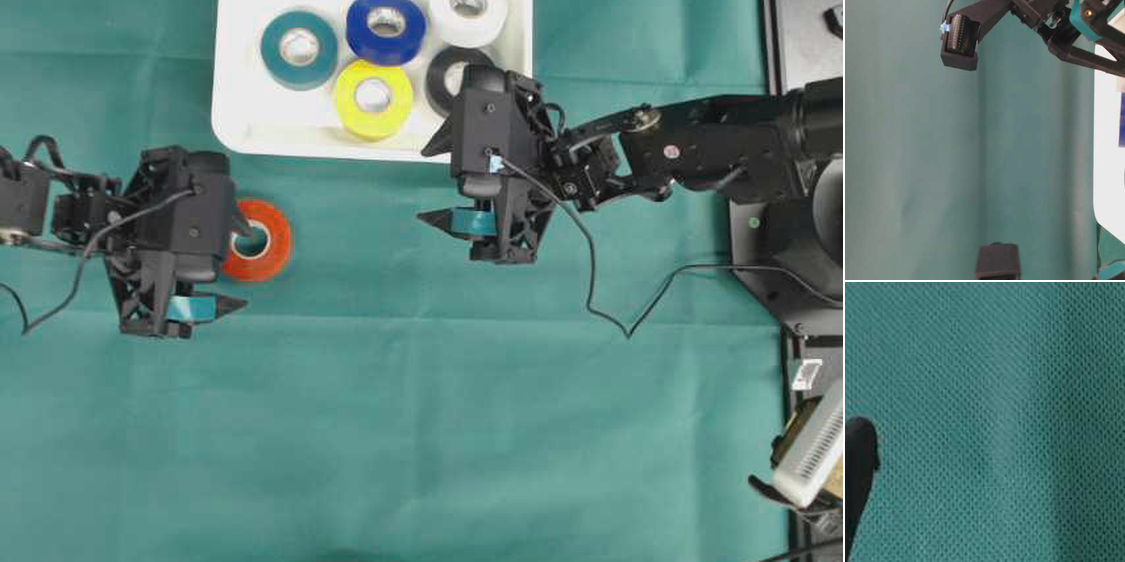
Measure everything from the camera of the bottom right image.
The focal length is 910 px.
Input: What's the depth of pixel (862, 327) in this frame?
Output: I'd say 232 mm.
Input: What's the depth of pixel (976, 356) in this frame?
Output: I'd say 230 mm.
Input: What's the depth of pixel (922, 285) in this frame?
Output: I'd say 234 mm.
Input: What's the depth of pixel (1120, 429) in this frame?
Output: I'd say 227 mm.
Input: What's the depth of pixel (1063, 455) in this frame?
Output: I'd say 226 mm.
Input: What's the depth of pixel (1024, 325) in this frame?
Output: I'd say 232 mm.
